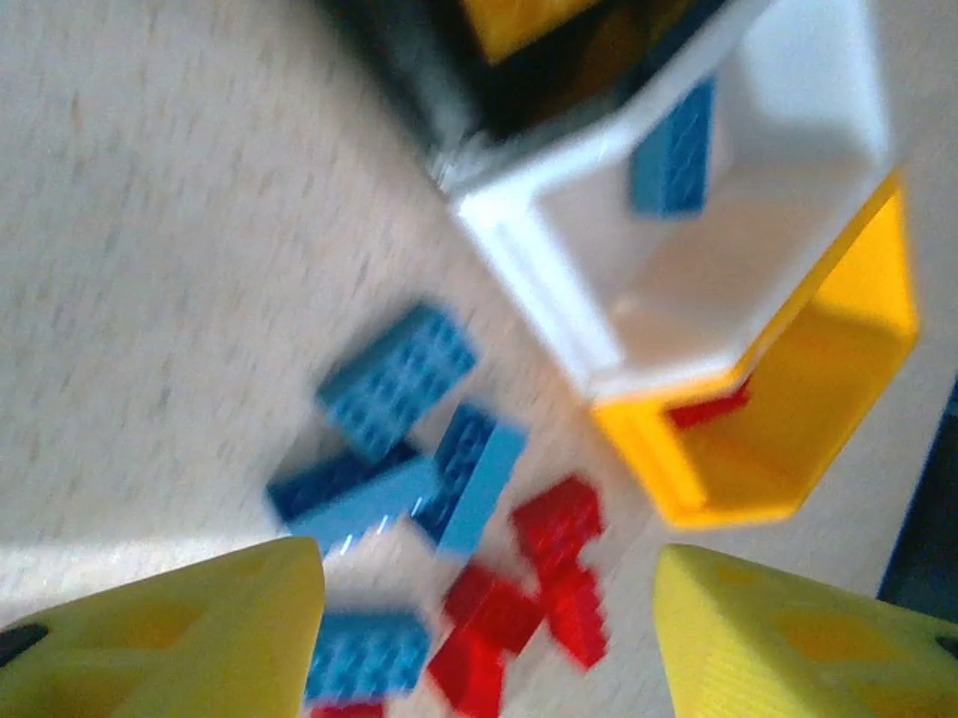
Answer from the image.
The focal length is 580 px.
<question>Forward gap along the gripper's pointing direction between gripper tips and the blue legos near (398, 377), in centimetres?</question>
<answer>Approximately 13.3 centimetres.</answer>
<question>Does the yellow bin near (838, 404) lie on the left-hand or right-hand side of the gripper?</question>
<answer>Right.</answer>
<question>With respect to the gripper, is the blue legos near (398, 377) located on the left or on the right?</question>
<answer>Left.</answer>
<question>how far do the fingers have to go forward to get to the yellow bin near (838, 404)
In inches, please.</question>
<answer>Approximately 8.6 inches.</answer>
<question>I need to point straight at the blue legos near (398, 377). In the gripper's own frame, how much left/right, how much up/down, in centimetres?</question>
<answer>Left by 3.5 centimetres and down by 3.8 centimetres.</answer>
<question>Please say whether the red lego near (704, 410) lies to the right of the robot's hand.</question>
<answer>Yes.</answer>
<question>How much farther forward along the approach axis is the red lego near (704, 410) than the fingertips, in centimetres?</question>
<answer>Approximately 22.4 centimetres.</answer>
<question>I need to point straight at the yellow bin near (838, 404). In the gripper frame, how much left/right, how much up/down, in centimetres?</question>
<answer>Right by 20.0 centimetres and down by 10.1 centimetres.</answer>
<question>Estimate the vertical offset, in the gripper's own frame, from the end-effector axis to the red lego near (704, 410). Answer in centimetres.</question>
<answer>Down by 10.9 centimetres.</answer>
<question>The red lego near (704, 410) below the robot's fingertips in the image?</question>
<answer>No.</answer>
